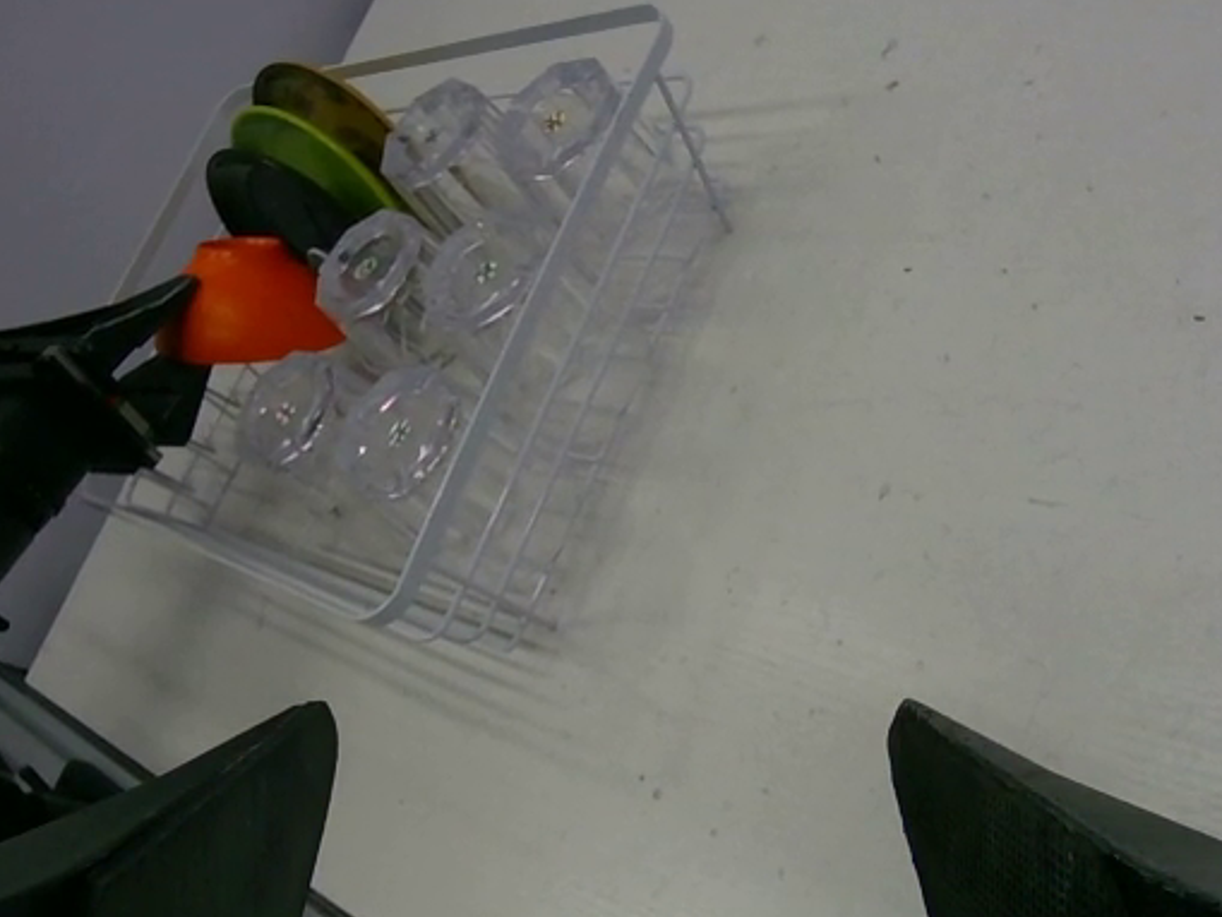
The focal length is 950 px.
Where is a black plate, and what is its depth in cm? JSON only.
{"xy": [262, 200], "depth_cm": 53.4}
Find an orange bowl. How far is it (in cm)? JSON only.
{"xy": [250, 310], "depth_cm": 52.7}
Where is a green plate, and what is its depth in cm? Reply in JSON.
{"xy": [267, 130], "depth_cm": 52.7}
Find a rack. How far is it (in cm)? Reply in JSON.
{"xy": [469, 579], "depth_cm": 50.4}
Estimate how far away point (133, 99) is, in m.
0.756
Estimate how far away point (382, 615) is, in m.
0.368
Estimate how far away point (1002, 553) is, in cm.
36.3
